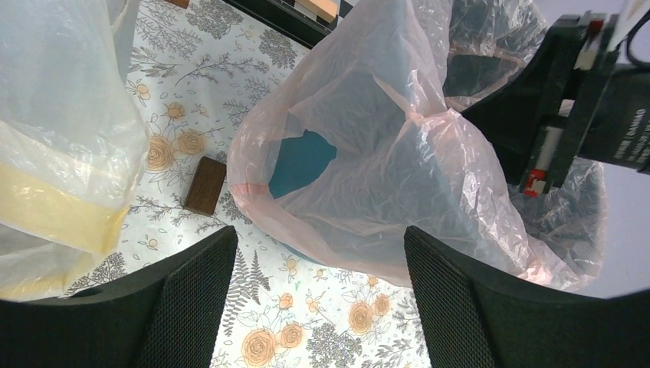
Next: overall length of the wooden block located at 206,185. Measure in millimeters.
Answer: 59
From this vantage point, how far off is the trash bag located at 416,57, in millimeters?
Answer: 151
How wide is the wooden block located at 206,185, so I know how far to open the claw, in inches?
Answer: 1.2
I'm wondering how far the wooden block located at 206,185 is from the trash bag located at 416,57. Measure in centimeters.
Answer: 26.9
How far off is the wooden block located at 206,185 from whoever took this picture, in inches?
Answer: 13.8
